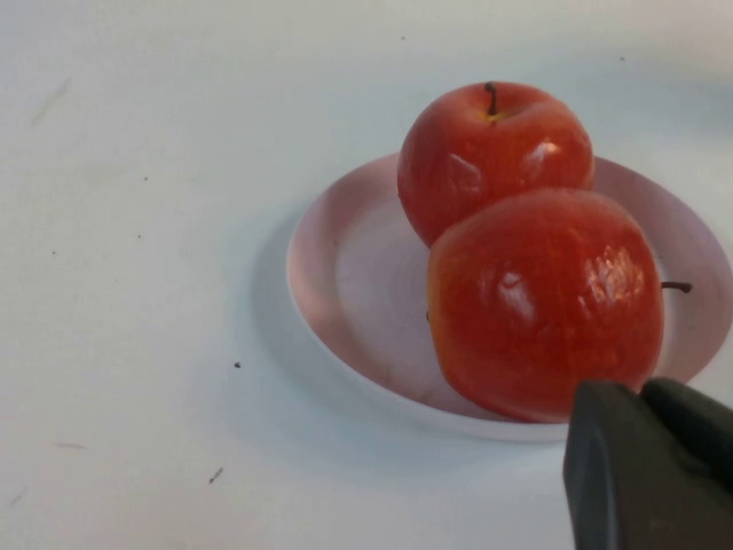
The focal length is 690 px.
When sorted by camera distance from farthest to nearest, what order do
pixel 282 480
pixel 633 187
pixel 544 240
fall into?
pixel 633 187
pixel 282 480
pixel 544 240

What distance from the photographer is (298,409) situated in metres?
0.264

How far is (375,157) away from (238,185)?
7.8cm

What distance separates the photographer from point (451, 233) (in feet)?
0.786

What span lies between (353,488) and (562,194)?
0.399 feet

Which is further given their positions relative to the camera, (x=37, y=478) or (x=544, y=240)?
(x=37, y=478)

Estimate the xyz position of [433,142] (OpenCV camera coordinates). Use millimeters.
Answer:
(28, -58, 275)

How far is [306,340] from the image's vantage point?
290 millimetres

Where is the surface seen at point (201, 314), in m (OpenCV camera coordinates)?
(-0.070, 0.010, 0.303)

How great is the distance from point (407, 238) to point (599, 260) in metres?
0.140

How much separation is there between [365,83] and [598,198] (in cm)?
26.3

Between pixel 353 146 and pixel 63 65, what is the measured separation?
22.7cm

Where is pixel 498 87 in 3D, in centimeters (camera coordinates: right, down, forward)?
(5.6, -8.3, 28.7)

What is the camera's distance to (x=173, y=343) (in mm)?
290

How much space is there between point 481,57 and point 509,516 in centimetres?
34.3

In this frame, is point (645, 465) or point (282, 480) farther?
point (282, 480)

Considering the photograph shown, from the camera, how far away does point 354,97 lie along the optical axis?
1.454 ft

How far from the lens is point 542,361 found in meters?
0.209

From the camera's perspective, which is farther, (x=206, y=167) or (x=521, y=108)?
(x=206, y=167)

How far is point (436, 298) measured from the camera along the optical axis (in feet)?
0.761

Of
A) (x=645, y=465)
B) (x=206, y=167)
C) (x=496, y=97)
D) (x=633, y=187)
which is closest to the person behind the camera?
(x=645, y=465)

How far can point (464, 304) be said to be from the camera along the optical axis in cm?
22.0

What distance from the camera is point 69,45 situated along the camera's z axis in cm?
50.7
